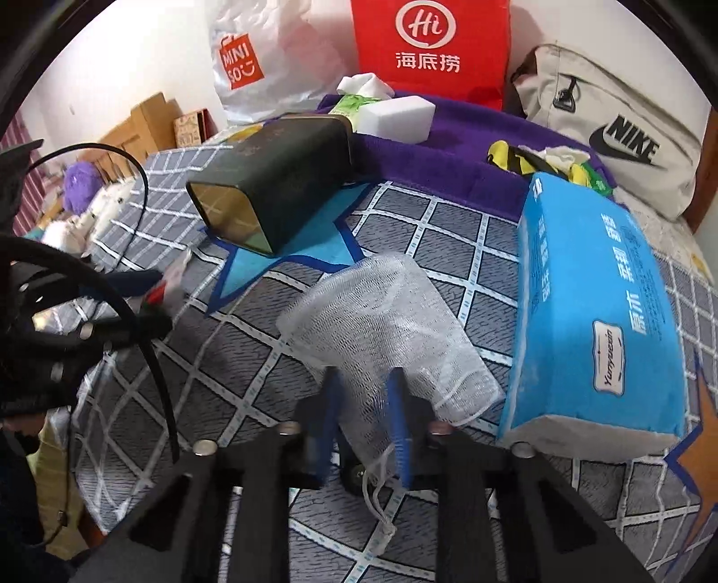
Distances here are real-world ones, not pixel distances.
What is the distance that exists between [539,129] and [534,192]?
0.24 m

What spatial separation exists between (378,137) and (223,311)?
0.598ft

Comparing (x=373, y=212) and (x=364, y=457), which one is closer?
(x=364, y=457)

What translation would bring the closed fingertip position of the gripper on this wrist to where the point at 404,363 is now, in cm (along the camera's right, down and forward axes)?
(1.9, -0.8, 0.3)

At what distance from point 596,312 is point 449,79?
389mm

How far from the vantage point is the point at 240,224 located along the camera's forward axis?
0.562 feet

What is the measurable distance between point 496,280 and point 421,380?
8.3cm

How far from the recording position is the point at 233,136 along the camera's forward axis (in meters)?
0.37

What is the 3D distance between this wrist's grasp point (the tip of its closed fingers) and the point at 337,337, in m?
0.03

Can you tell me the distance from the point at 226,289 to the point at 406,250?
124mm

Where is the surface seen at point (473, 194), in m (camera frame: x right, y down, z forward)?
(0.084, -0.085, 0.190)

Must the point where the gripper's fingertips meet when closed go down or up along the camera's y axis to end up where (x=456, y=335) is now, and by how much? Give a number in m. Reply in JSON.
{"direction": "up", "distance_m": 0.021}

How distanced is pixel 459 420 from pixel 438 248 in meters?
0.11

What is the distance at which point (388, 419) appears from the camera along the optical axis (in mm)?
118

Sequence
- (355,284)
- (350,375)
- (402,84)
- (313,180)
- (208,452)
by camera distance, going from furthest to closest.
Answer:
(402,84) > (313,180) > (355,284) > (350,375) > (208,452)

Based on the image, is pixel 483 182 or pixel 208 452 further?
pixel 483 182

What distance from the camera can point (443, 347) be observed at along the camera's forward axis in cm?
13.6

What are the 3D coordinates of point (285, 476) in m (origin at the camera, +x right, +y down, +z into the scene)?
(-0.021, 0.045, 0.061)

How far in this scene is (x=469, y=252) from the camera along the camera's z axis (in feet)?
0.57

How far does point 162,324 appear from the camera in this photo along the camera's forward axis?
113 millimetres

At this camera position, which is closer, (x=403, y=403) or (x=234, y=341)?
(x=403, y=403)

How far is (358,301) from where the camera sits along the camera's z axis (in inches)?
6.16

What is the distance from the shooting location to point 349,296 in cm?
15.9

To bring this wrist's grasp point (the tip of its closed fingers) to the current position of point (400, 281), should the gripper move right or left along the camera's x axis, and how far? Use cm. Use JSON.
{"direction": "right", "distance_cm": 2.0}

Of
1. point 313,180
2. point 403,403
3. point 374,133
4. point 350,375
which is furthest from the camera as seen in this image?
point 374,133

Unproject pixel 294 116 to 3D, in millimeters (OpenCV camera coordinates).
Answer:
(-64, -173, 204)

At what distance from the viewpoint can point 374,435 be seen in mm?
114
